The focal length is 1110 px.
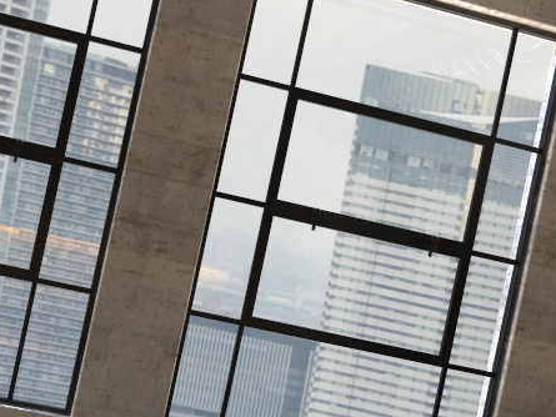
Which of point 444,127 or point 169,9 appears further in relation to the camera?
point 444,127

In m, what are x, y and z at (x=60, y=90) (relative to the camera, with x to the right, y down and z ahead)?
(-1.09, -0.59, 5.54)

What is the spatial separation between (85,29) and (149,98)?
47cm

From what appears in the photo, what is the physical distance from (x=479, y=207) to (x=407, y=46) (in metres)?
0.95

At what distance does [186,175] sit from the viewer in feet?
18.4

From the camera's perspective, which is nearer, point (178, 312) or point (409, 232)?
point (178, 312)

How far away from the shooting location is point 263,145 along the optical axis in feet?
19.0

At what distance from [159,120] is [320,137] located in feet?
2.87

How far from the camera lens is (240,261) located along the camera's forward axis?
18.9 ft

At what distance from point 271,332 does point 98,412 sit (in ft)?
3.27

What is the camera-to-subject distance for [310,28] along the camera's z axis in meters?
5.89

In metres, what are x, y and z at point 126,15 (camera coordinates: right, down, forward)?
(-0.77, -0.98, 5.64)

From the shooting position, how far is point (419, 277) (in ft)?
19.7

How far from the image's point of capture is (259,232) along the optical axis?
5783 millimetres

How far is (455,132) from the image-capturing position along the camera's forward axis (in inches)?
239

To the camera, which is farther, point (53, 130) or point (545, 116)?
point (545, 116)

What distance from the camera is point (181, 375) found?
18.6 feet

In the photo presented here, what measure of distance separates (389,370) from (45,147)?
216 centimetres

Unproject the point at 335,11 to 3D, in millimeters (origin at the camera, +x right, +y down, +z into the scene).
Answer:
(297, -1030, 5924)

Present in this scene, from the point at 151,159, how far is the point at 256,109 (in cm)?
63

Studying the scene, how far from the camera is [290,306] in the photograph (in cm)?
582
